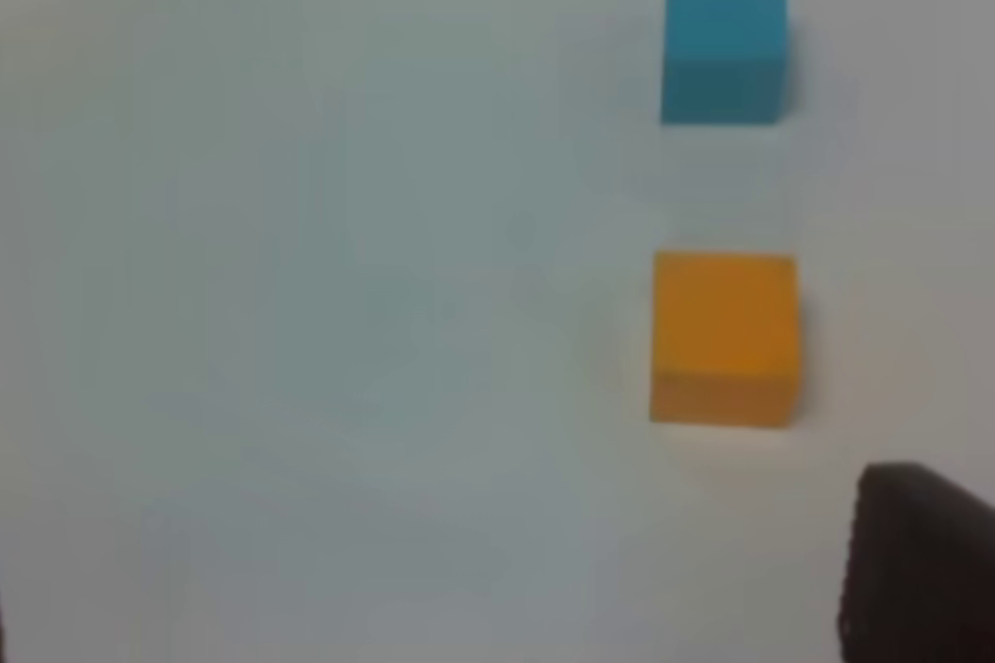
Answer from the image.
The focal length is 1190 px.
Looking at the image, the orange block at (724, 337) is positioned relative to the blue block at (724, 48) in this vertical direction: down.
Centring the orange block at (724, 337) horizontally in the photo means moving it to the left.
